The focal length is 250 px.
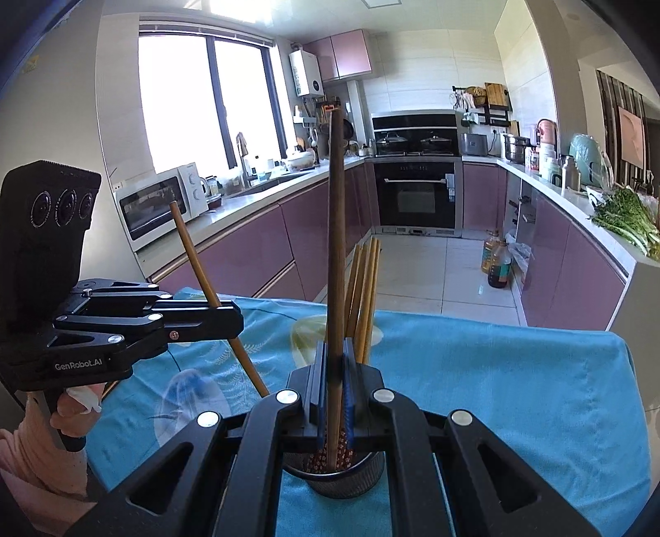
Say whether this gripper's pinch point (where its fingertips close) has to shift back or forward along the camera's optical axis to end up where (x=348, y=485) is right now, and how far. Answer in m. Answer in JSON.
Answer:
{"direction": "forward", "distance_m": 0.021}

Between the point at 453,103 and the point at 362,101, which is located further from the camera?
the point at 362,101

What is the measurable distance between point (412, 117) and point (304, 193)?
168.8 cm

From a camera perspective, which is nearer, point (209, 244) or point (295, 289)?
point (209, 244)

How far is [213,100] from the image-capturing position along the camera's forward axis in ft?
4.367

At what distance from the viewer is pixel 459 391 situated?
243 millimetres

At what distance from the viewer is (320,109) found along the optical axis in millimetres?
2263

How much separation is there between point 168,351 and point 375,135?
8.786ft

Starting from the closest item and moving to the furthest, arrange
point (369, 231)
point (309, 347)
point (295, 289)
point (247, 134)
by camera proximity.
point (309, 347)
point (295, 289)
point (247, 134)
point (369, 231)

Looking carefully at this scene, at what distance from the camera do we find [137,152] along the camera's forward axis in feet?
2.862

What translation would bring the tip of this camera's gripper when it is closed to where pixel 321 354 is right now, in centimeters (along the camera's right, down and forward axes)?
(-0.5, -0.7, -2.2)

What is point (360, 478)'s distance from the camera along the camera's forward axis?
0.151 metres

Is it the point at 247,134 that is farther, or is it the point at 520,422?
the point at 247,134

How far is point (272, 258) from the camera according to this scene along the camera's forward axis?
1.164m

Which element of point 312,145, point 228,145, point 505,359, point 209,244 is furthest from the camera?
point 312,145

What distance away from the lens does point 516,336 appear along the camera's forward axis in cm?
26.9

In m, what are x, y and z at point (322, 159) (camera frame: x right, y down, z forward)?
(-0.074, -1.187, 2.179)

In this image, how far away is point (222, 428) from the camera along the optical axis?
0.065 metres

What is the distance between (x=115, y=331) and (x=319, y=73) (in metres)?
2.959

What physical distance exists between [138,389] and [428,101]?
2.999 metres

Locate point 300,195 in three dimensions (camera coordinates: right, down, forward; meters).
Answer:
(-0.166, -0.498, 1.327)

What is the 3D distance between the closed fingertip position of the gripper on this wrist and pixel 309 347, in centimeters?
23.2

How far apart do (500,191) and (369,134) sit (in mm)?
1524

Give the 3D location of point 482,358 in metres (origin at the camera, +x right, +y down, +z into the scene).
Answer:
(0.189, 0.090, 0.267)

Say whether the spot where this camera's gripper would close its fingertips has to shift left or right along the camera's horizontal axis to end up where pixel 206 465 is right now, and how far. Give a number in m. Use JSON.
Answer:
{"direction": "left", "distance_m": 0.034}

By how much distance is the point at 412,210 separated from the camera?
7.365ft

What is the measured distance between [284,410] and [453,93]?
9.684 ft
